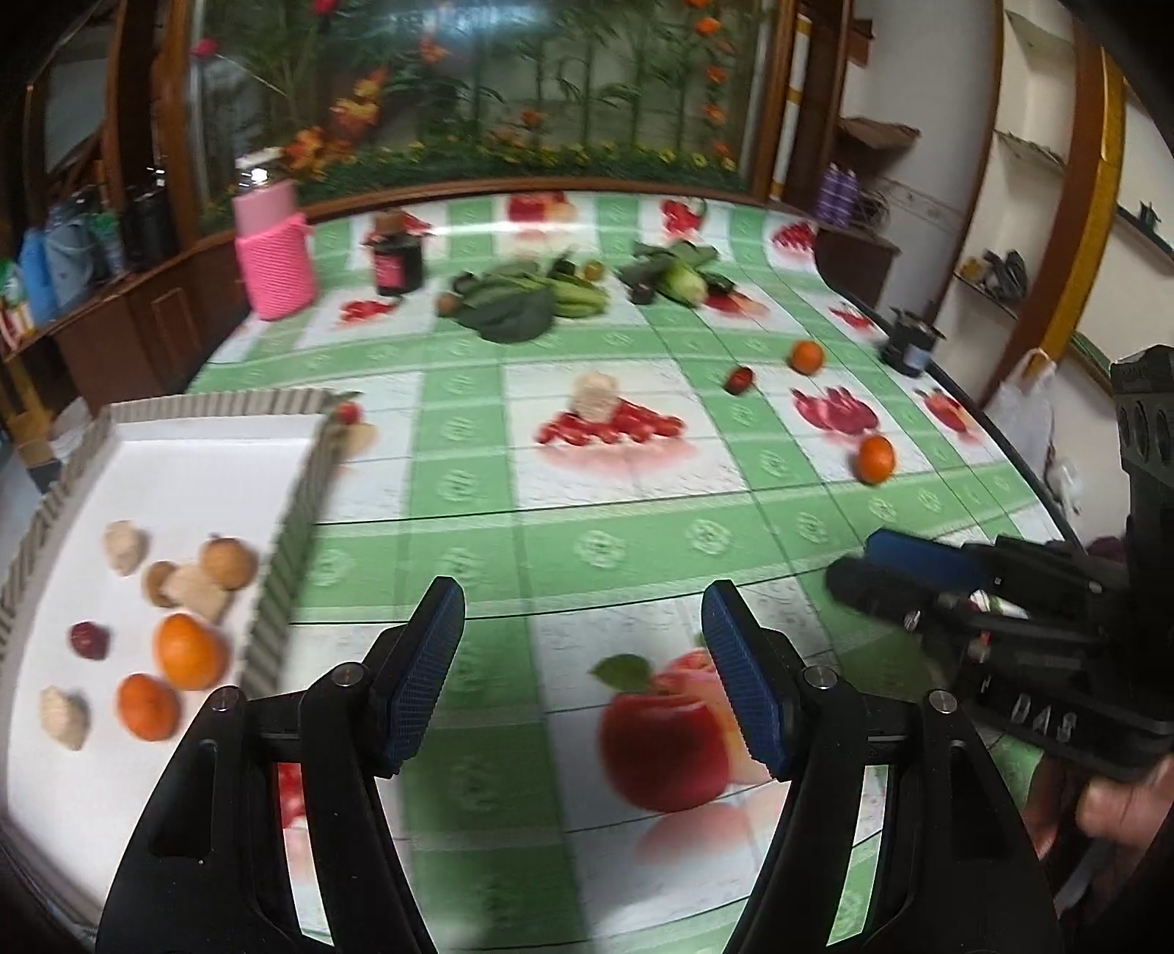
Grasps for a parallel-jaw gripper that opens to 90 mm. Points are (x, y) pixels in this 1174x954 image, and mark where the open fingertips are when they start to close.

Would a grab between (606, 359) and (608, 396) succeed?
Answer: No

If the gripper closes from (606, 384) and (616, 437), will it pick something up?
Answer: Yes

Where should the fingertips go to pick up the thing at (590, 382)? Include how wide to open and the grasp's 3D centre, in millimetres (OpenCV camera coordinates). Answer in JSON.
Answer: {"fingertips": [[555, 400], [635, 414]], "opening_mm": 53, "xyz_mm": [9, -47, 287]}

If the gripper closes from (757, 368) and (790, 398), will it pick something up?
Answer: No

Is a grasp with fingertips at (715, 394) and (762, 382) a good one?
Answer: Yes

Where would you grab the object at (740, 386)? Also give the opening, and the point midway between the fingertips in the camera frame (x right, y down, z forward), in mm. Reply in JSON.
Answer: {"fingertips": [[722, 374], [755, 400]], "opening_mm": 37, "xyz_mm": [120, -71, 327]}

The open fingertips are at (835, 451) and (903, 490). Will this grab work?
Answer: Yes

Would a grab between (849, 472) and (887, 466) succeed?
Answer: Yes

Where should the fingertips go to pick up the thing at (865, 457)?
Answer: [[844, 443], [895, 496]]

